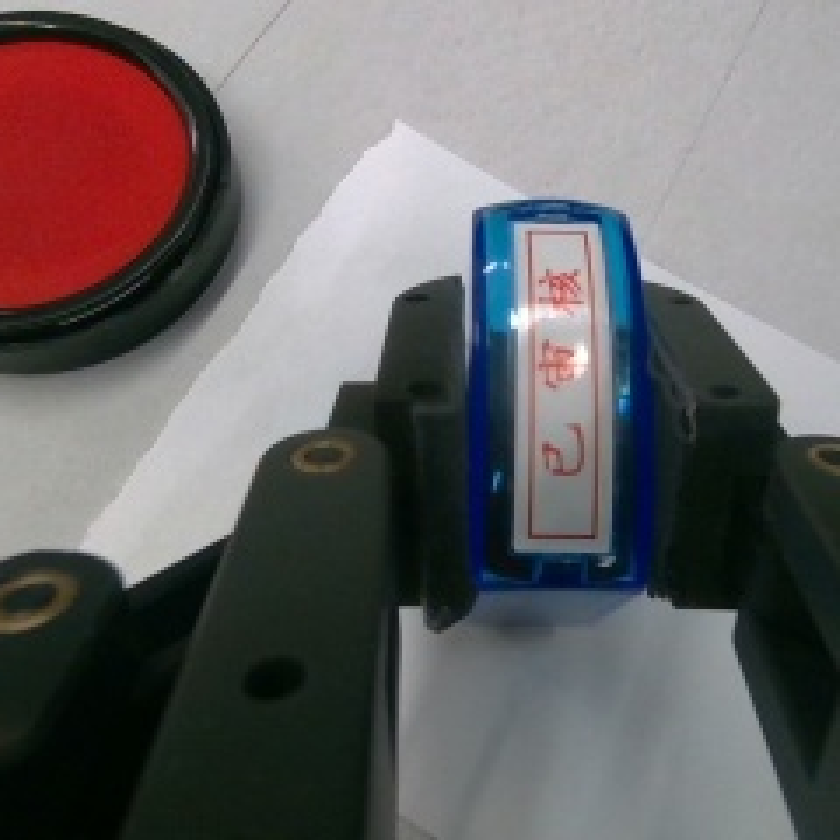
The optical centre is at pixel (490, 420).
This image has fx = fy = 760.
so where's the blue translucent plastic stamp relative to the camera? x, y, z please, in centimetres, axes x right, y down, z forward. (0.7, -0.8, 7.8)
